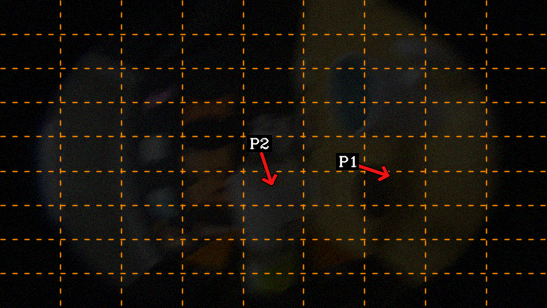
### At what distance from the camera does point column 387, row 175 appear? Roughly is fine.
185 millimetres.

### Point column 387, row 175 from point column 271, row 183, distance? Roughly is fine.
195 millimetres.

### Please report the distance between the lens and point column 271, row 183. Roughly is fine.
88 millimetres.

